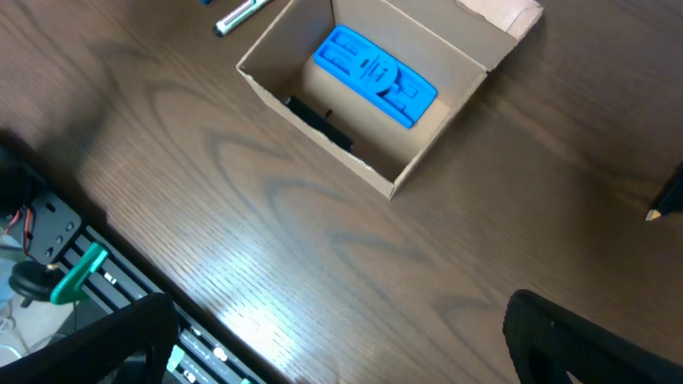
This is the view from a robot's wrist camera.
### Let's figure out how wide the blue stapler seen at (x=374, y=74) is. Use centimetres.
5.4cm

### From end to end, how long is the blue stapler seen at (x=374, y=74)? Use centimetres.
14.3cm

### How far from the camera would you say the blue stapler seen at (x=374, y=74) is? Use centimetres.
38.8cm

